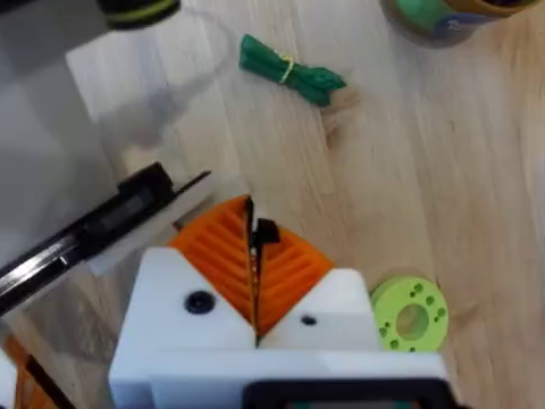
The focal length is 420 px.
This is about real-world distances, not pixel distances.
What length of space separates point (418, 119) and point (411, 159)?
0.042 meters

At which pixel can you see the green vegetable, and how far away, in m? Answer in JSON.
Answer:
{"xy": [288, 71], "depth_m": 0.373}

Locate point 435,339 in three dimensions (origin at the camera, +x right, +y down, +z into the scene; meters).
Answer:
(0.165, 0.137, 0.434)

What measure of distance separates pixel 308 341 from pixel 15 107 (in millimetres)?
111

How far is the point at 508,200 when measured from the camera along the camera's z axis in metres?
0.479

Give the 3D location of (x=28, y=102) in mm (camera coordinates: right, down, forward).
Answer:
(-69, -29, 113)

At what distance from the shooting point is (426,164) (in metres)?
0.446

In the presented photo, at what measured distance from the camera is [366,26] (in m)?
0.418

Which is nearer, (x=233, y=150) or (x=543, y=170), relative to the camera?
(x=233, y=150)

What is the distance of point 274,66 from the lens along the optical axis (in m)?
0.371

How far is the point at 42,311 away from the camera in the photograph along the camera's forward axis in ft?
1.120

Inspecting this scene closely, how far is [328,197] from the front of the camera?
1.360ft

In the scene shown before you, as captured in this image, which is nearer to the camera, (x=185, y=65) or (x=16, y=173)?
(x=16, y=173)

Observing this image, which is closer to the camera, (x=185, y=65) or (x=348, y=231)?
(x=185, y=65)

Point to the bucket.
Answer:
(447,13)

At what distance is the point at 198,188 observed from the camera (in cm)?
19.7

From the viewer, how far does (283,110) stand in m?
0.396

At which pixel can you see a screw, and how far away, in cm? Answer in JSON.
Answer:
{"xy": [265, 232], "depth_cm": 18.5}

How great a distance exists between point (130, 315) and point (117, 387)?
0.024 m

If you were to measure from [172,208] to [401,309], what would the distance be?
1.006 feet
